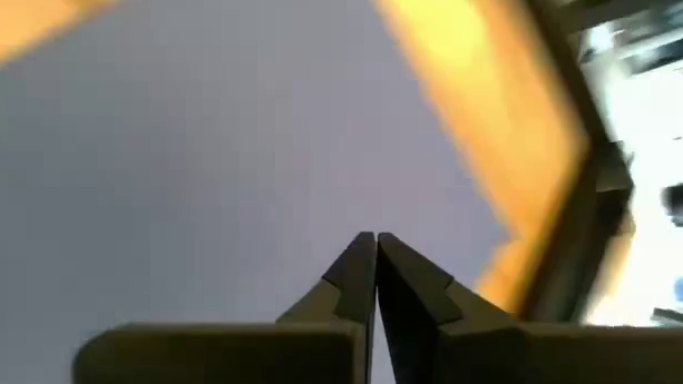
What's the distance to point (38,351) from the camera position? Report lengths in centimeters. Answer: About 11.8 centimeters.
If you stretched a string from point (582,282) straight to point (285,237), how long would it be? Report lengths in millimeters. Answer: ~301 millimeters
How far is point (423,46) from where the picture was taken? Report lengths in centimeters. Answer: It's 21.4 centimeters away.
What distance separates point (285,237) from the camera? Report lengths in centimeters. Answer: 16.8 centimeters or so.
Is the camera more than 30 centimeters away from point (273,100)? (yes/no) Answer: no
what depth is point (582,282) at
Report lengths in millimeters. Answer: 327 millimeters from the camera.
